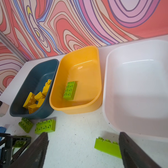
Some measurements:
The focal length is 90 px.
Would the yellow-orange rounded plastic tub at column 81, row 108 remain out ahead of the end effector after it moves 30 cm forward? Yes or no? No
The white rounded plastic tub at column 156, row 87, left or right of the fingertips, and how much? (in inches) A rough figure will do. About 8 in right, I think.
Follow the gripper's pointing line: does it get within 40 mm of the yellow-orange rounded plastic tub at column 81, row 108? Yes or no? No
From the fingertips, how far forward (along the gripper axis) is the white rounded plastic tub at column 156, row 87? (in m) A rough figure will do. 0.16 m from the fingertips.
